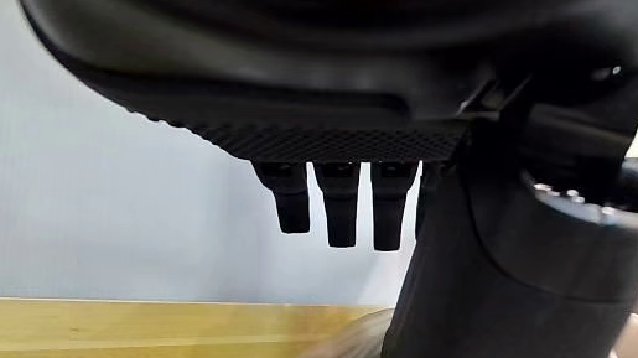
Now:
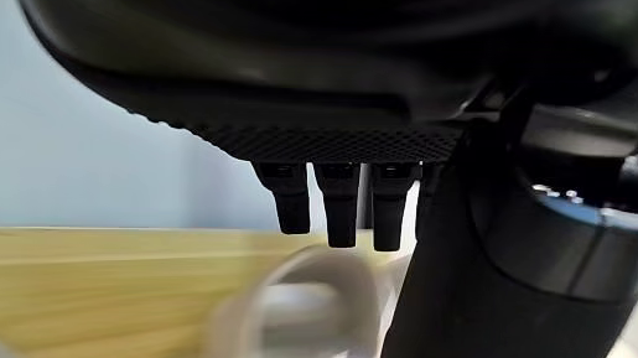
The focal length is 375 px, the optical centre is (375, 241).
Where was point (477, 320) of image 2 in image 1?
on the gripper
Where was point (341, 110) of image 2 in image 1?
on the gripper
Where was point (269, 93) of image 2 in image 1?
on the gripper
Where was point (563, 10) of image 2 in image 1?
on the gripper
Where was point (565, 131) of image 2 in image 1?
on the gripper
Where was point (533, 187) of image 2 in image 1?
on the gripper
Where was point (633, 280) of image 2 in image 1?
on the gripper
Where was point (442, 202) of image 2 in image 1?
on the gripper
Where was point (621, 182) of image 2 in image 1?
on the gripper
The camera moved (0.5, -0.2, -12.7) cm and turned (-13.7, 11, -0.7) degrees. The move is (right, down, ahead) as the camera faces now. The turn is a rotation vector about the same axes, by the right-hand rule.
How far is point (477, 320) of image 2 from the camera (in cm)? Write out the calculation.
Same point in image 1: it moves with the camera, so can't triangulate
Depth by eye ≈ 6.5 cm
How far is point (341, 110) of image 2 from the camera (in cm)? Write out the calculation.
Same point in image 1: it moves with the camera, so can't triangulate
Depth by eye ≈ 6.0 cm
